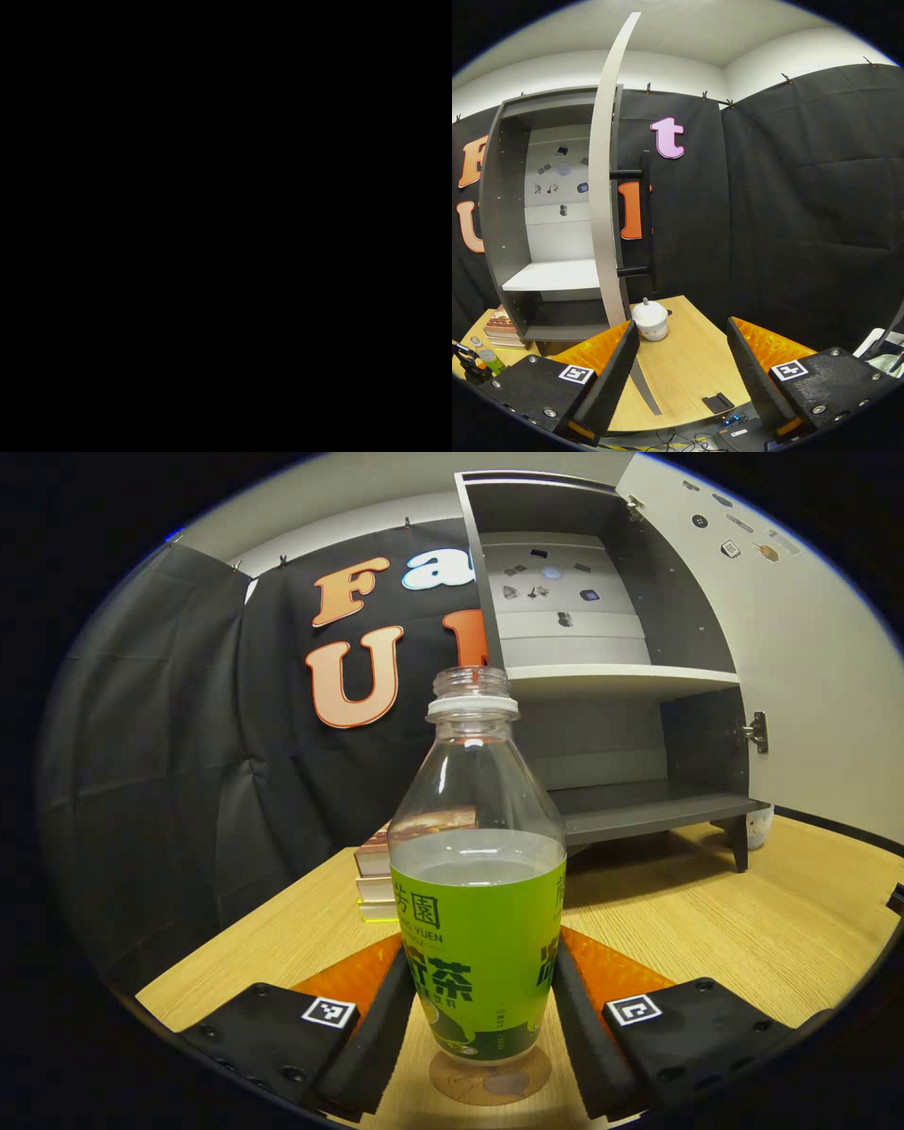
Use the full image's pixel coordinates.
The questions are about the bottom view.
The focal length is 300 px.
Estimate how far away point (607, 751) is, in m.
0.554
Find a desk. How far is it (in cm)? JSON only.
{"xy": [709, 922], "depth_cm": 24.9}
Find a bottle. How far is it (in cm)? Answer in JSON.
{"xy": [477, 866], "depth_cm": 8.4}
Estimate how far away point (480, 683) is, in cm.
9.9
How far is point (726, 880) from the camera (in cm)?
32.2
